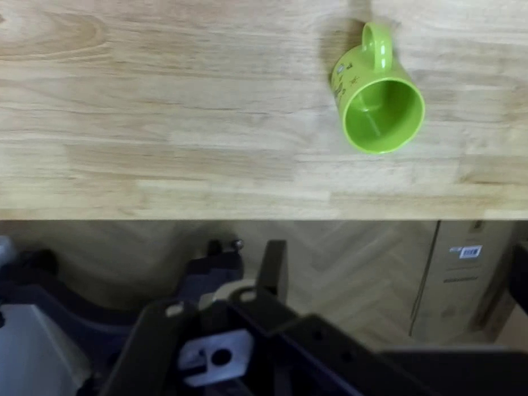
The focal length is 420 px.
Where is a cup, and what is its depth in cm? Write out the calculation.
Position in the image: (375, 108)
Endpoints: (352, 48), (398, 147)
Apparent size = √((398 - 352)² + (147 - 48)²) = 109 px
Actual size ≈ 12.1 cm
Depth = focal length · actual size / apparent size = 420 · 12.1 / 109 = 46.6 cm
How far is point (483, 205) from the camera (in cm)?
65.7
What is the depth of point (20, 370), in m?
1.48
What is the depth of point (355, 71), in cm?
42.5
